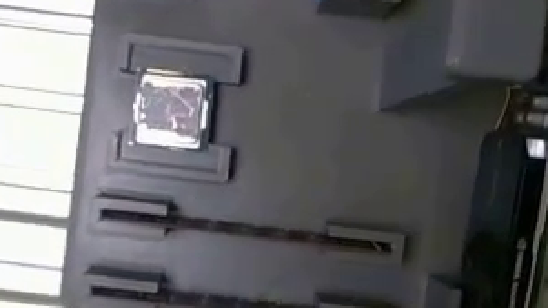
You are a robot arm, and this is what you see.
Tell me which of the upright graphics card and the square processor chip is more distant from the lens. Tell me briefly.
I think the square processor chip.
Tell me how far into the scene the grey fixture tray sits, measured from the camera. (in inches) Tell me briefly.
Roughly 14 in from the viewpoint.
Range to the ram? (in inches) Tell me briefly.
Depth: 14 in.
